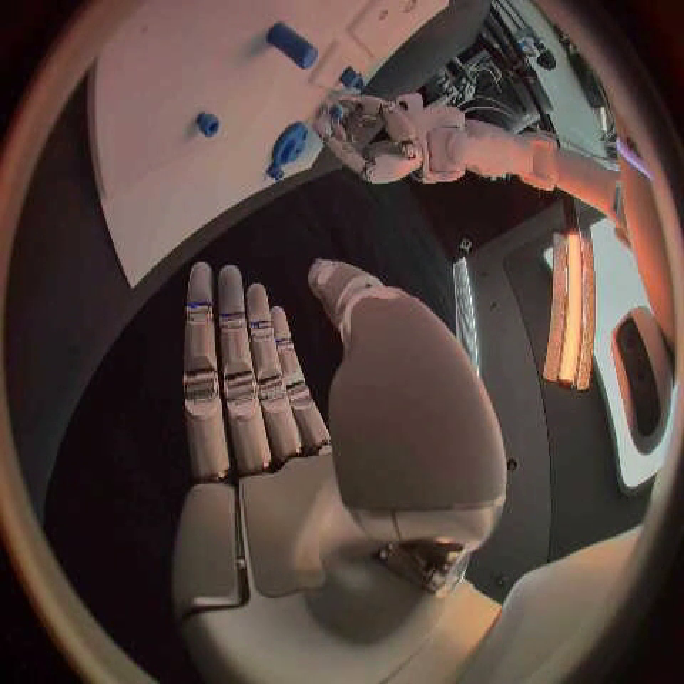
hey which is further back, point (x=267, y=161) or point (x=214, y=190)
=> point (x=267, y=161)
is point (x=257, y=138) nearer to camera compared to point (x=261, y=210)
Yes or no?
=> yes
Tell me if point (x=198, y=242) is nearer to the camera than 40 centimeters. Yes or no?
=> yes
At what distance from the camera does point (x=493, y=297) appear in centimeters? A rough figure will do.
=> 201
what is distance of point (x=496, y=274) to the camera
I need it in centimeters. A rough figure will do.
=> 205
